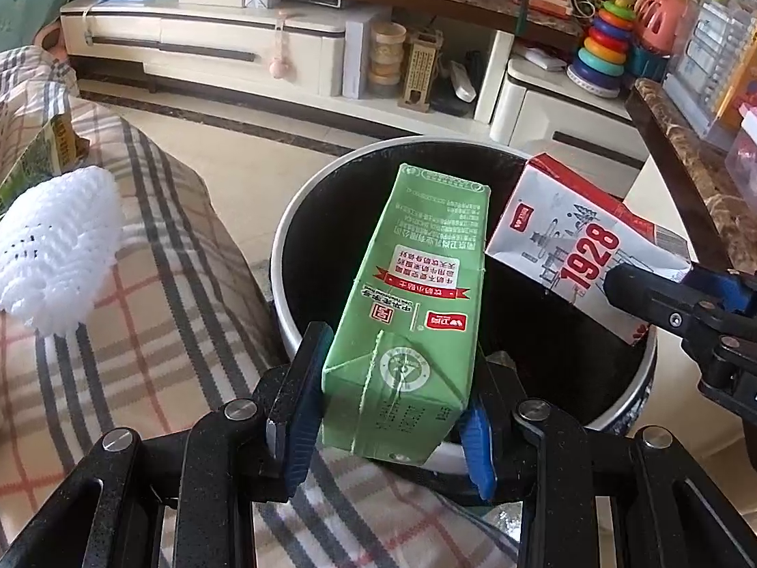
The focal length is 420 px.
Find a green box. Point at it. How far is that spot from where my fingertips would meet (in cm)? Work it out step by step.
Where the fingertips would meet: at (383, 336), depth ≈ 13.1 cm
Green box: at (399, 360), depth ≈ 8.8 cm
Forward = object depth - fingertip depth = 8.8 - 13.1 = -4.3 cm
Right of the fingertips ≈ 0.3 cm
Down from the fingertips ≈ -0.6 cm
Distance = √(forward² + right² + down²) = √((-4.3)² + 0.3² + (-0.6)²) = 4.4 cm
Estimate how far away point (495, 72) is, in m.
0.99
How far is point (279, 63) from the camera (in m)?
1.03
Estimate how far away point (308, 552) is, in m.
0.12
